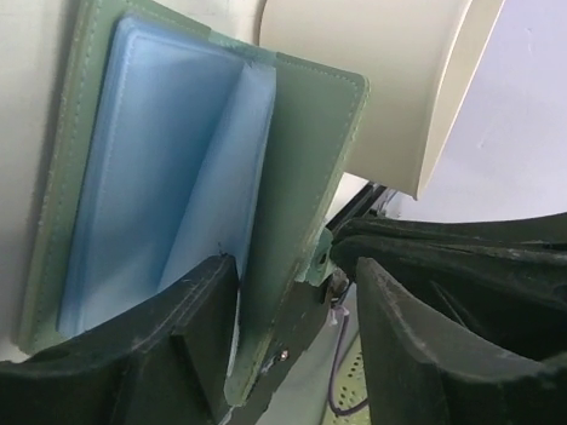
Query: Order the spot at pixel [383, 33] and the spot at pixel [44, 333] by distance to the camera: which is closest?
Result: That would be the spot at pixel [44, 333].
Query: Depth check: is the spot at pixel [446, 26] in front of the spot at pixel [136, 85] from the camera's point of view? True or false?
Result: False.
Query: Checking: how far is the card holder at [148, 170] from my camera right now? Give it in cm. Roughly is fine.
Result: About 15cm from the camera.
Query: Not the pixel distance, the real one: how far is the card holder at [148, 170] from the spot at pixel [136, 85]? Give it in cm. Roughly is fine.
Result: About 3cm, straight-line.
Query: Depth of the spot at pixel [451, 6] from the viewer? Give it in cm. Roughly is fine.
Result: Close to 17cm.
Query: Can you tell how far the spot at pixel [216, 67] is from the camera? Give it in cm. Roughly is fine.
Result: It's about 15cm away.
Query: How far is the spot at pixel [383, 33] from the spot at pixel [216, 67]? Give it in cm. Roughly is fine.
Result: That's roughly 7cm.
